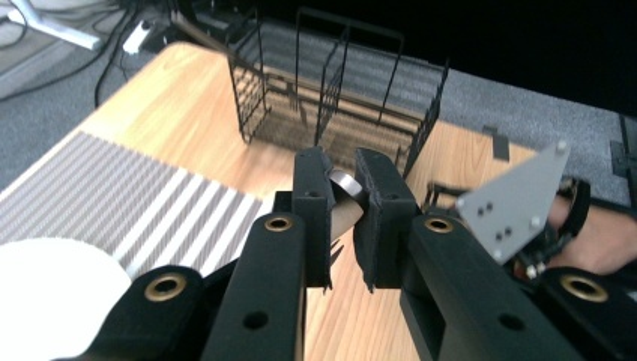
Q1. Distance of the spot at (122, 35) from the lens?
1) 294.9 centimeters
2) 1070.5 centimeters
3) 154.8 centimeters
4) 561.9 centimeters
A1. 3

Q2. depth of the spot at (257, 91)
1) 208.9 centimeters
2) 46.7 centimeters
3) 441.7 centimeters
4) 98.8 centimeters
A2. 2

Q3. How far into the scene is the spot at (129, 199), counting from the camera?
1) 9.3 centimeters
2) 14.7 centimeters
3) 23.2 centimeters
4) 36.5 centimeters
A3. 4

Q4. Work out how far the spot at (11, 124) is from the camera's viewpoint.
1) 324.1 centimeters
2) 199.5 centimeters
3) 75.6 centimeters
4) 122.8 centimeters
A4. 4

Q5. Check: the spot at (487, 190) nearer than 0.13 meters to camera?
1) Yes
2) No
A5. 2

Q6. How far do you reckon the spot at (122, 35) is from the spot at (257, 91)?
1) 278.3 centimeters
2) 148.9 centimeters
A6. 2

